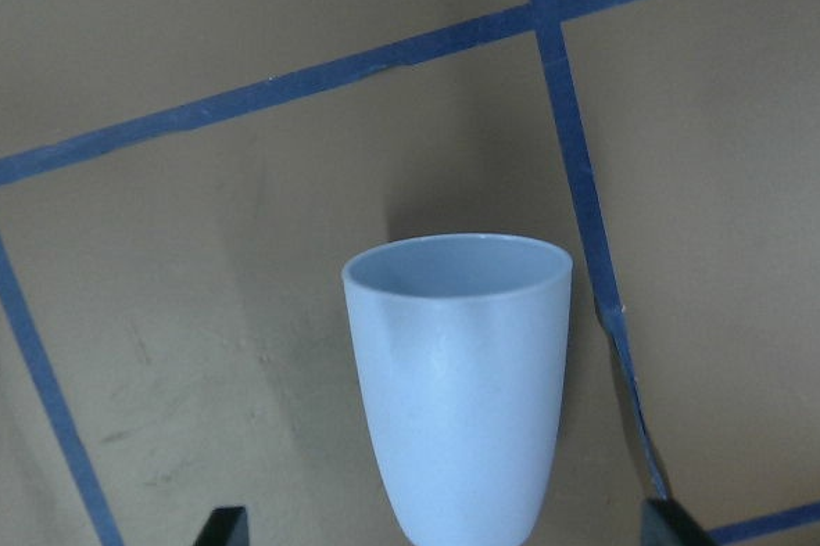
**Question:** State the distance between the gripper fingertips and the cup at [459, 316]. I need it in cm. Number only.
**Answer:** 6.0

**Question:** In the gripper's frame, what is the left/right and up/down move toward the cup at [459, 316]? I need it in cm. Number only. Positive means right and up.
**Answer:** (0.9, 4.3)

